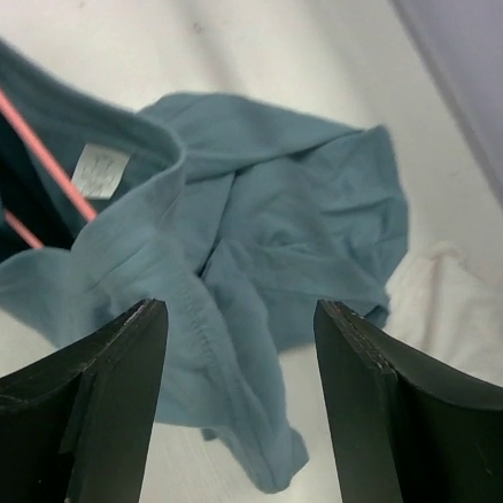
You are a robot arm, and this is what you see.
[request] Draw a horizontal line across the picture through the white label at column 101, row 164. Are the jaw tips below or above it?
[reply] Below.
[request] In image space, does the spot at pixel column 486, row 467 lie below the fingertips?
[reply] Yes.
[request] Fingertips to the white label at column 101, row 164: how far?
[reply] 0.129 metres.
